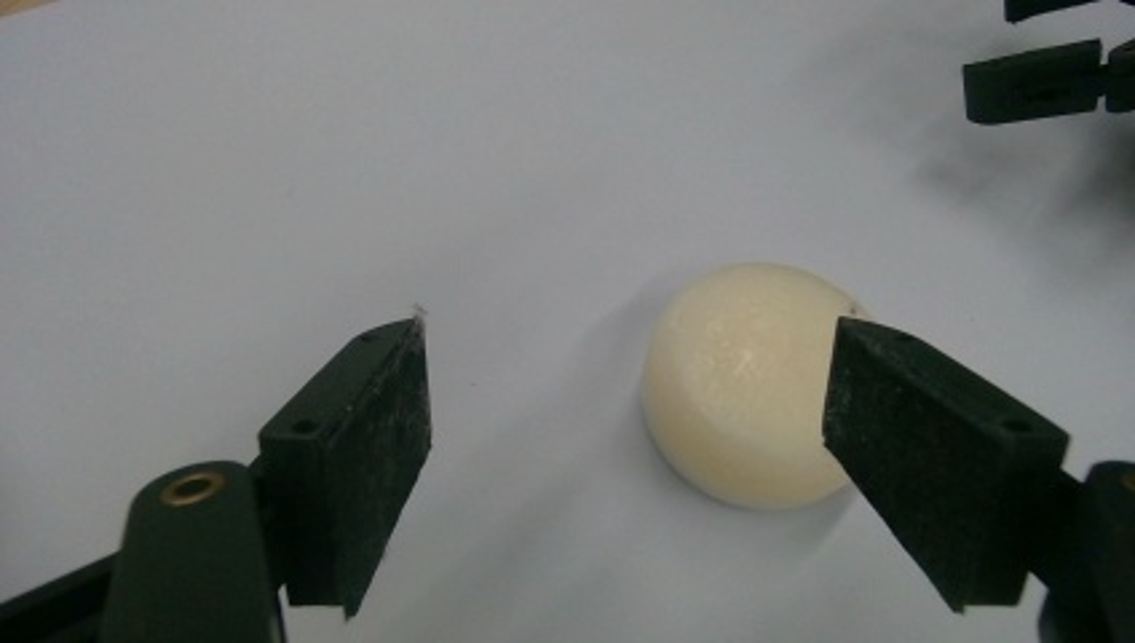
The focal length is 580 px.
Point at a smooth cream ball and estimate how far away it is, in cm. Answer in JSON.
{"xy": [740, 357], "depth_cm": 14.7}
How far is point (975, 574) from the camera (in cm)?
6.8
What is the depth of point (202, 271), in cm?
19.9
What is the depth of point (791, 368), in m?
0.146
